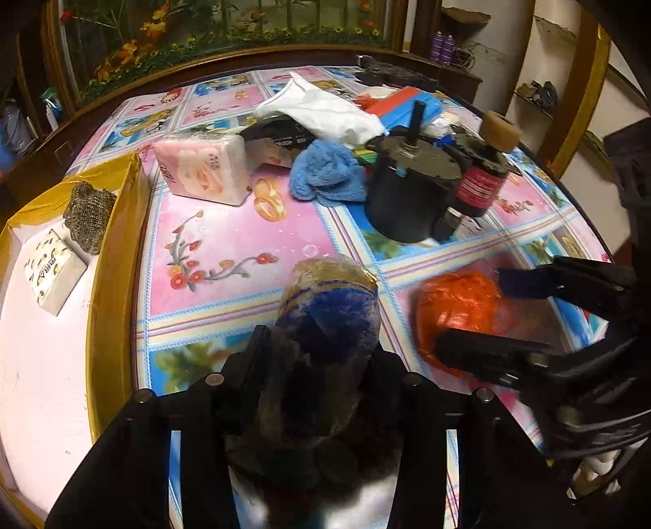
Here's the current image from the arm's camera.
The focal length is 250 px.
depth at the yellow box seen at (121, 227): 13.2 cm
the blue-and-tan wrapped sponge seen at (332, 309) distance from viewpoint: 9.3 cm
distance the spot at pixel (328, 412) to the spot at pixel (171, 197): 20.4 cm
